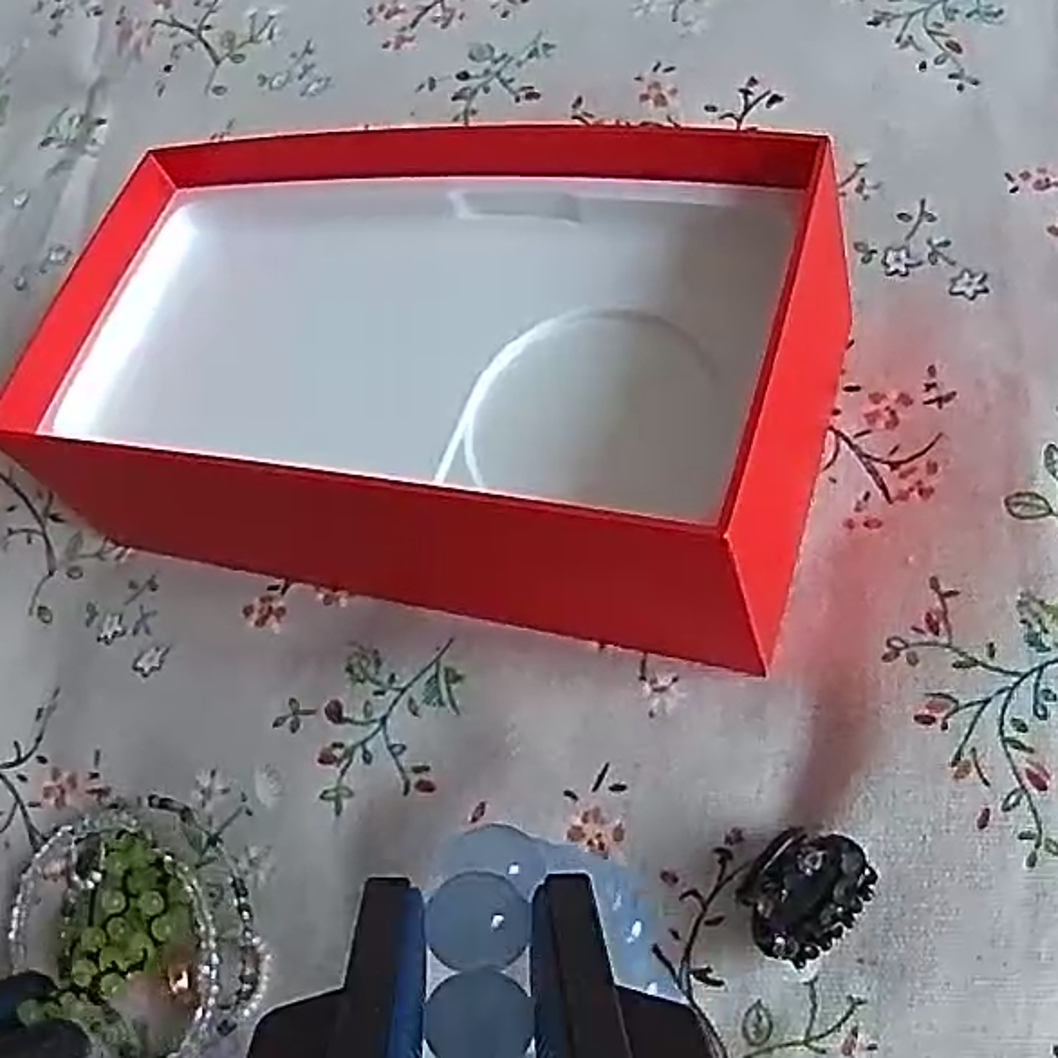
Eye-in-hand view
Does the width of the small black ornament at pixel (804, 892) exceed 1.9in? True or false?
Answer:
False.
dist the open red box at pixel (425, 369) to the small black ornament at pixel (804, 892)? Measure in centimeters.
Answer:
I get 12.8cm.
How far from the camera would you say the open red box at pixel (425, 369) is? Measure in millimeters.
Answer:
The open red box at pixel (425, 369) sits about 227mm away.
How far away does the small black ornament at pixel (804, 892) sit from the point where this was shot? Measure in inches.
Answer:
6.9in.
